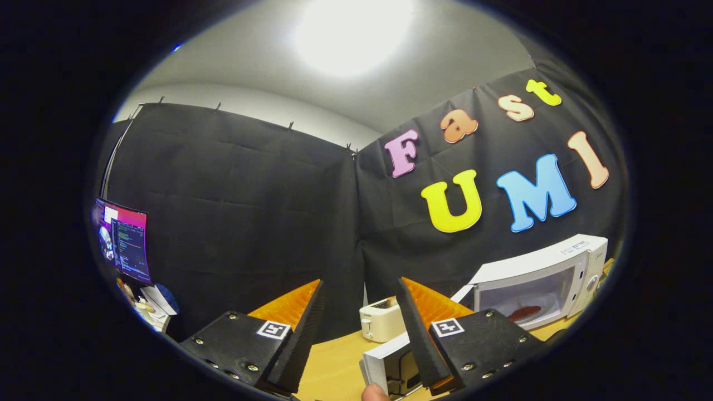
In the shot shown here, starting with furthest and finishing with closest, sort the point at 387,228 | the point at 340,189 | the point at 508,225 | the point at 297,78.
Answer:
the point at 297,78 > the point at 340,189 > the point at 387,228 > the point at 508,225

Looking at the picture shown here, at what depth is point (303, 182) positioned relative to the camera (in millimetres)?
1019

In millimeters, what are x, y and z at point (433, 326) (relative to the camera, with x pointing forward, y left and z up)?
(67, -36, -68)

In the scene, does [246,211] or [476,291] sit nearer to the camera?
[476,291]

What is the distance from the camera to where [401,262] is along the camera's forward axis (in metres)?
0.91

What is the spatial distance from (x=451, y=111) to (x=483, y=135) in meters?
0.31

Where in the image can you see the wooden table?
[335, 362]

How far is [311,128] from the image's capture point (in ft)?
5.57

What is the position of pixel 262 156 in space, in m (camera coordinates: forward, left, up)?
(0.883, 0.557, 0.329)

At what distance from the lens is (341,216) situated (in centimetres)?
108.5

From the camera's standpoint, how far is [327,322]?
768 millimetres

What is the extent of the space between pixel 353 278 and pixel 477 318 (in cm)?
98.7

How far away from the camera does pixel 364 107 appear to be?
81.78 inches

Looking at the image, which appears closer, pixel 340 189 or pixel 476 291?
pixel 476 291

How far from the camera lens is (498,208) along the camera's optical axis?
625 mm

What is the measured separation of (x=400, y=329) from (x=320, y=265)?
56.6 centimetres

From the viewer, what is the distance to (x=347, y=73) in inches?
58.89

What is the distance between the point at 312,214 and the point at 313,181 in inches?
9.35
